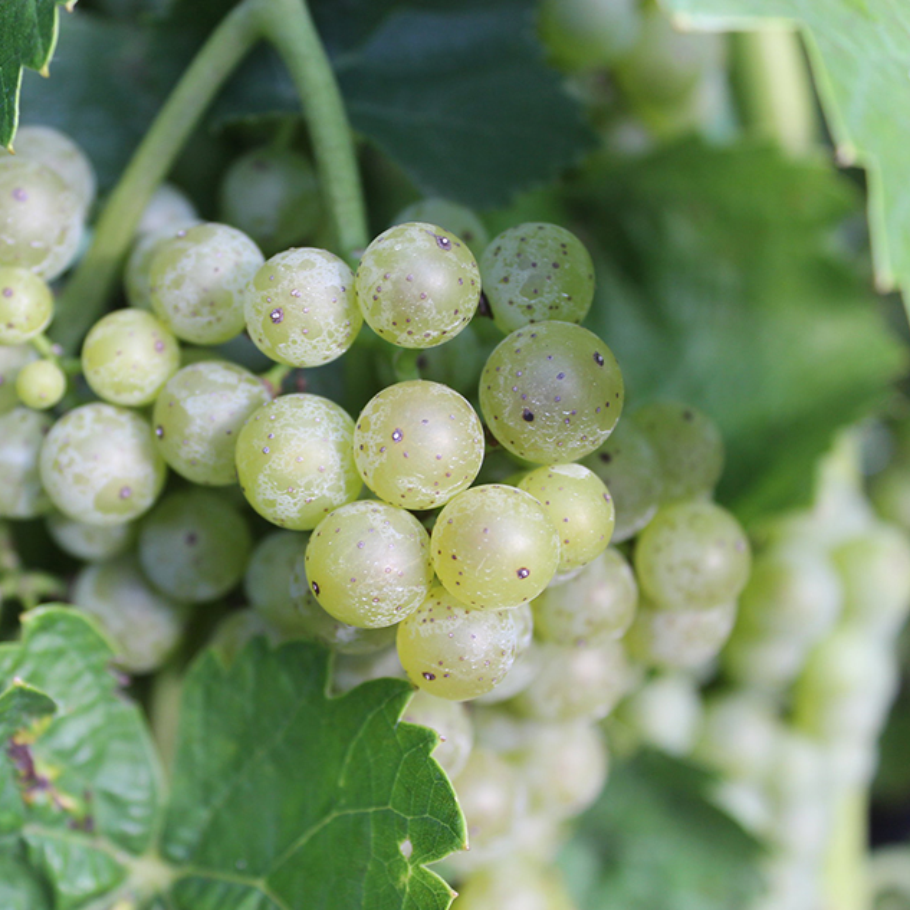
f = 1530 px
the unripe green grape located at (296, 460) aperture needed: 0.6 inches
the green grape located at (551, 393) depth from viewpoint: 6.0 inches
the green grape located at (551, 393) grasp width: 0.6 inches
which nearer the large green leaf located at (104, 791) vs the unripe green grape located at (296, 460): the unripe green grape
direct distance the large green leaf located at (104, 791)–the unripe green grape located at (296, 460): 2.5 inches
